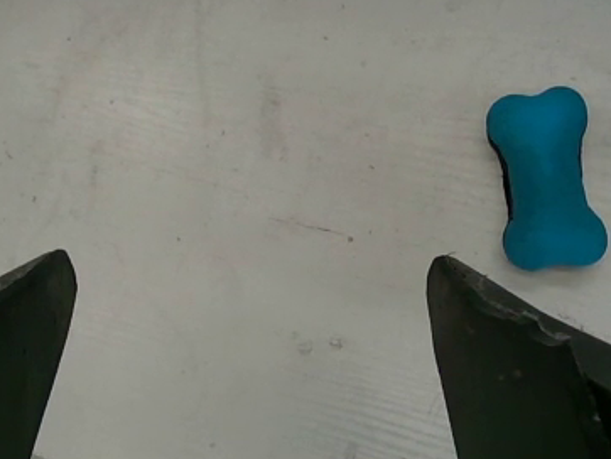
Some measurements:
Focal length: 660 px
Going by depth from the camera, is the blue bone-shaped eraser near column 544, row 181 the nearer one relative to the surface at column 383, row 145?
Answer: Yes.
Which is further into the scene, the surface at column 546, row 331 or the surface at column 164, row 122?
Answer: The surface at column 164, row 122.
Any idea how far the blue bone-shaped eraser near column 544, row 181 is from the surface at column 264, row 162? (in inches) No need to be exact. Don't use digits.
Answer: Five inches.
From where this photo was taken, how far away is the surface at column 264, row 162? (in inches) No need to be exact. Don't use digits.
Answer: Thirteen inches.
